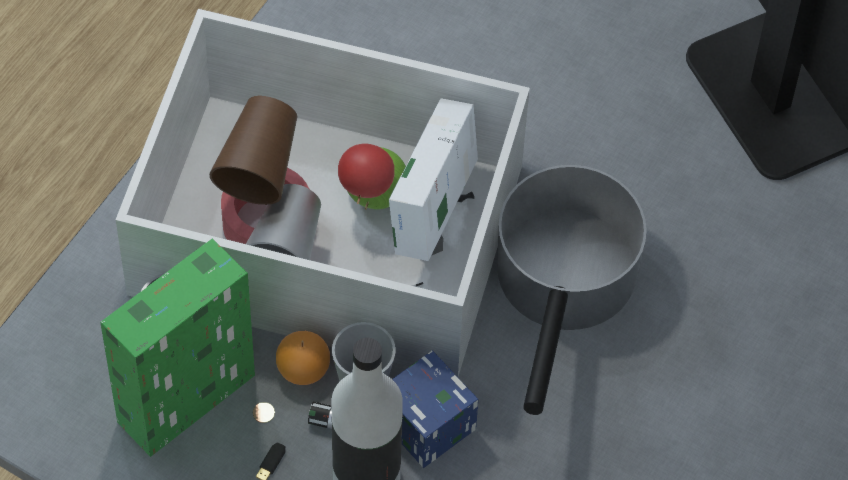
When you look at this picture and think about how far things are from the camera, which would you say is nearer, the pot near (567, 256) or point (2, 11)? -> pot near (567, 256)
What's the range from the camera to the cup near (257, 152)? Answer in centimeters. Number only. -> 301
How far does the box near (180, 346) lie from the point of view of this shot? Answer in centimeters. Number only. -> 287
